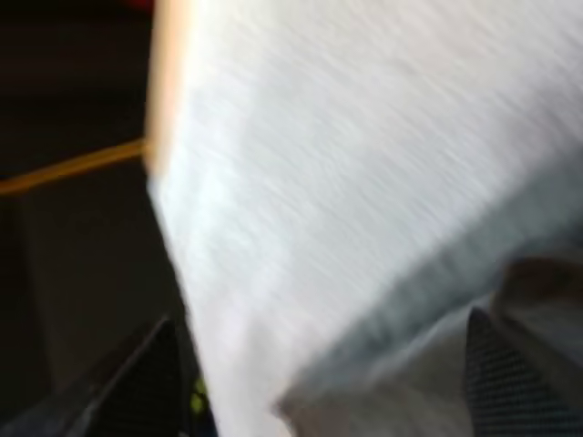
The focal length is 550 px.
> Which lies at the greater depth: pixel (423, 56) or pixel (106, 211)?
A. pixel (423, 56)
B. pixel (106, 211)
B
> Say the depth of pixel (159, 98).
A. 634 millimetres
B. 213 millimetres
C. 368 millimetres
D. 1094 millimetres
A
> Which one is less deep in the scene, pixel (219, 45) or pixel (3, 241)?
A. pixel (3, 241)
B. pixel (219, 45)
B
> What's the z-distance of pixel (88, 311) from the camera?
A. 1181 millimetres
B. 2073 millimetres
A
> Say the depth of pixel (434, 279).
A. 378 millimetres
B. 150 millimetres
C. 94 millimetres
D. 238 millimetres
D
